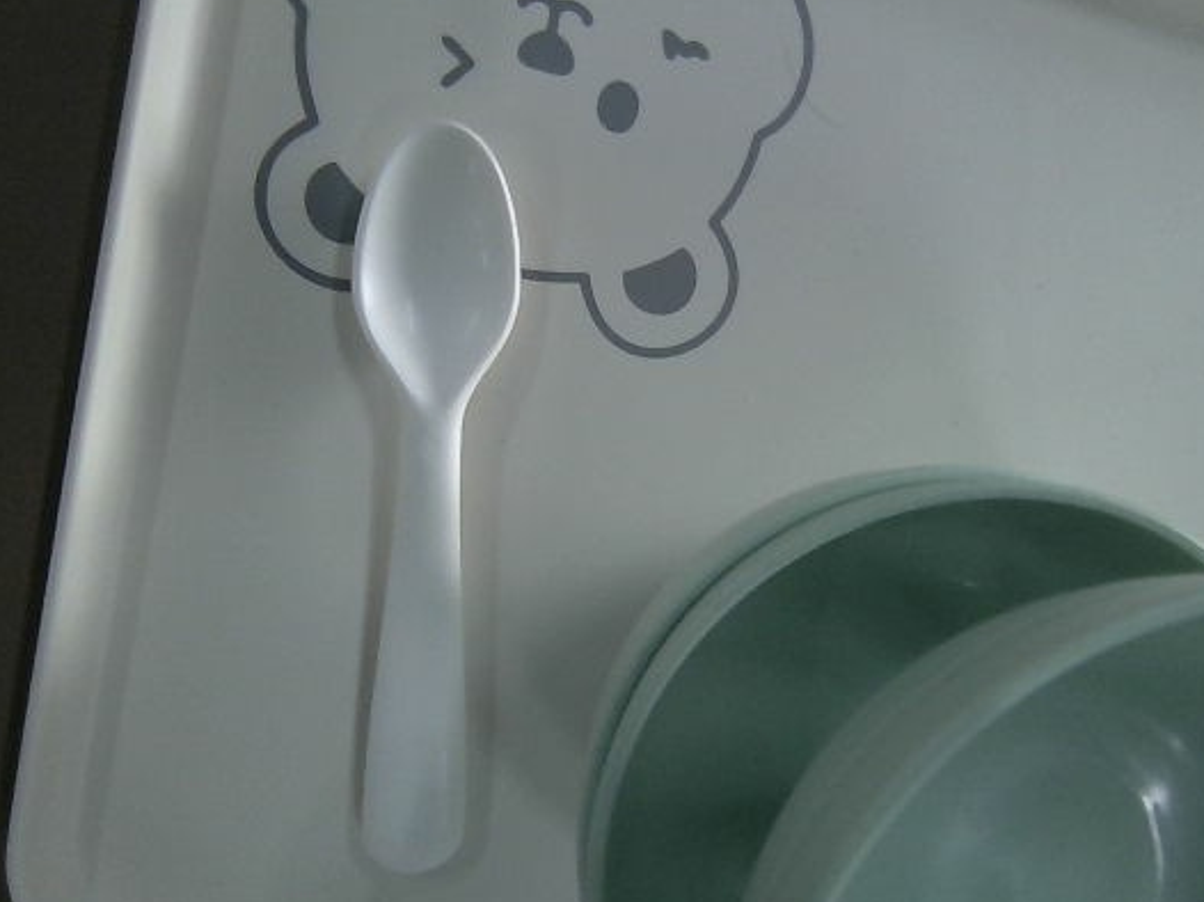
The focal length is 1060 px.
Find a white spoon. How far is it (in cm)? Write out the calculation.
Pixel: (431, 436)
Edge pixels: (437, 124), (437, 866)
Size in the image = 866 − 124 = 742 px
Physical size ≈ 16.0 cm
Distance from the camera = focal length × physical size / size in the image = 1060 × 16.0 / 742 = 22.9 cm
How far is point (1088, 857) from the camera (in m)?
0.19
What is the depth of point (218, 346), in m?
0.22
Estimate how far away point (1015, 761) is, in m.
0.19
